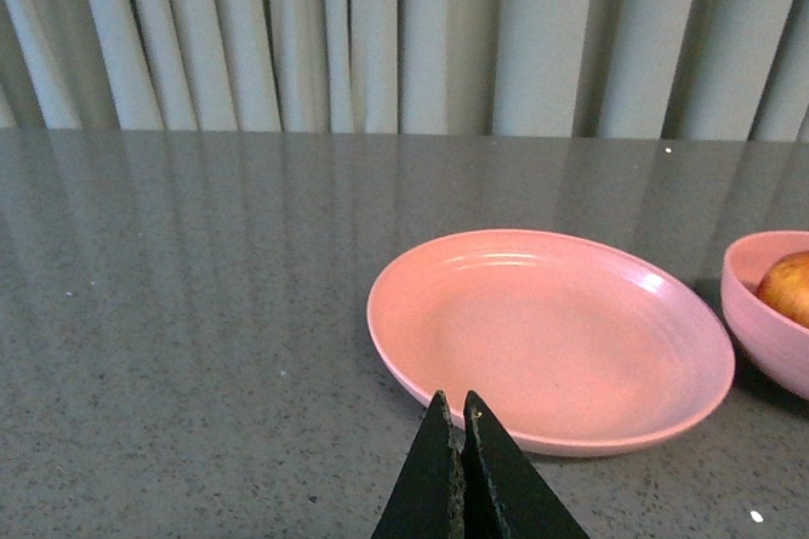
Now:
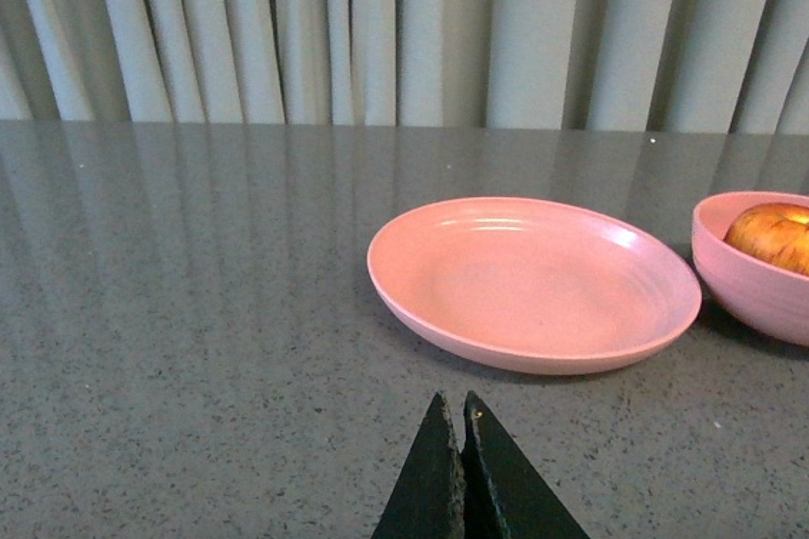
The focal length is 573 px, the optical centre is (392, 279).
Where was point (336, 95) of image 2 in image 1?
[335, 101]
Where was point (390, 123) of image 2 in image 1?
[392, 131]
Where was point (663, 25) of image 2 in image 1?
[682, 27]
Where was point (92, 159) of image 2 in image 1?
[76, 174]
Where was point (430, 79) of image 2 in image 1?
[434, 84]
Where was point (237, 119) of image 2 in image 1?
[231, 126]
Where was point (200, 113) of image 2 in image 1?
[192, 120]
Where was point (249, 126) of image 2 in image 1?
[243, 135]
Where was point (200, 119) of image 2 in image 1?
[192, 126]
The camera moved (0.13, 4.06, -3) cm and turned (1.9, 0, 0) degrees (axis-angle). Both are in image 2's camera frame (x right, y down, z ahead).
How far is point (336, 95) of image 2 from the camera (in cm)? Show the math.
Same point in image 1: (335, 101)
Lens distortion: small
With the camera's turn undone = (335, 101) rotated by (-1.9, 0, 0) degrees = (336, 122)
Disparity in y = 122 − 95 = 27 px
Pixels from centre = 122 − 279 = -157 px
Depth = (focal length × move down − pixels from centre × move ahead) ÷ disparity = (573 × 4.06 − (-157) × (-3)) ÷ 27 = (2326.38 − 471) ÷ 27 = 1855.38 ÷ 27 = 68.7 cm
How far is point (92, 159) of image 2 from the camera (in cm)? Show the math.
Same point in image 1: (76, 174)
Lens distortion: small
With the camera's turn undone = (76, 174) rotated by (-1.9, 0, 0) degrees = (78, 194)
Disparity in y = 194 − 159 = 35 px
Pixels from centre = 194 − 279 = -85 px
Depth = (focal length × move down − pixels from centre × move ahead) ÷ disparity = (573 × 4.06 − (-85) × (-3)) ÷ 35 = (2326.38 − 255) ÷ 35 = 2071.38 ÷ 35 = 59.2 cm
